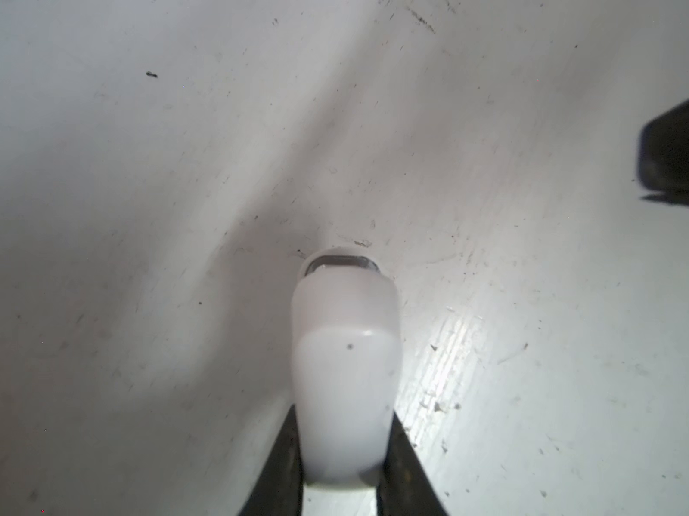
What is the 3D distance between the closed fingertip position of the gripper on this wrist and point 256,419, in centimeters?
5.4

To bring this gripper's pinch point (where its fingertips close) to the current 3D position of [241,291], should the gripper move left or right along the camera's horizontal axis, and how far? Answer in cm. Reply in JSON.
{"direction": "left", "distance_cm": 4.6}

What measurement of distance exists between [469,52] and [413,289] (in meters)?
0.13

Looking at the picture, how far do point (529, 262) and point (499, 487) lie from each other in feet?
0.33

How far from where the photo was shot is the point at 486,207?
154mm

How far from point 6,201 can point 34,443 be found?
0.329ft

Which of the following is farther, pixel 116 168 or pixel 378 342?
pixel 116 168

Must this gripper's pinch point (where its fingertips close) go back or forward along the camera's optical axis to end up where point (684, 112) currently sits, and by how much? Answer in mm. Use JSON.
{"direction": "back", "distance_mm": 34}

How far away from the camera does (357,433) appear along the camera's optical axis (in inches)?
2.55

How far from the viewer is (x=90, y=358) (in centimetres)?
12.6

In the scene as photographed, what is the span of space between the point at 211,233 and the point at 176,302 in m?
0.03

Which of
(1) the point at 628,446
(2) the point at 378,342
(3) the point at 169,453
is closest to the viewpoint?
(2) the point at 378,342

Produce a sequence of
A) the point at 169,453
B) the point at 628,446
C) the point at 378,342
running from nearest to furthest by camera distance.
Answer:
the point at 378,342 < the point at 169,453 < the point at 628,446

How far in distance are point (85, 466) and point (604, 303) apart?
0.827 ft

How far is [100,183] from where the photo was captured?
0.444ft

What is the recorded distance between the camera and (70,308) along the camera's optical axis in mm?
127

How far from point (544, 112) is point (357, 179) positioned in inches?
4.52

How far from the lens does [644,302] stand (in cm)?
15.6

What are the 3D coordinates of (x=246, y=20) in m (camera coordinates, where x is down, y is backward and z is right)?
(-0.120, -0.153, -0.053)

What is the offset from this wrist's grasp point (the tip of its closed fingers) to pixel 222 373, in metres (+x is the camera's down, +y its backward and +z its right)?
(0.000, -0.036, -0.053)

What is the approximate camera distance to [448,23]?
16.6 centimetres

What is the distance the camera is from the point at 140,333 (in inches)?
5.09

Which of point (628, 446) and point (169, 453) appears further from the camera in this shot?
point (628, 446)

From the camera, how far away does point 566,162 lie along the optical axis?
162 millimetres

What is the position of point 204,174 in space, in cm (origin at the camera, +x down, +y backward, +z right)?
(-3.8, -14.1, -6.9)

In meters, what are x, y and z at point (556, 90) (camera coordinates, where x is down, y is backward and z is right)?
(-0.090, -0.167, 0.122)

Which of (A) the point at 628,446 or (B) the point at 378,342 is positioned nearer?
(B) the point at 378,342
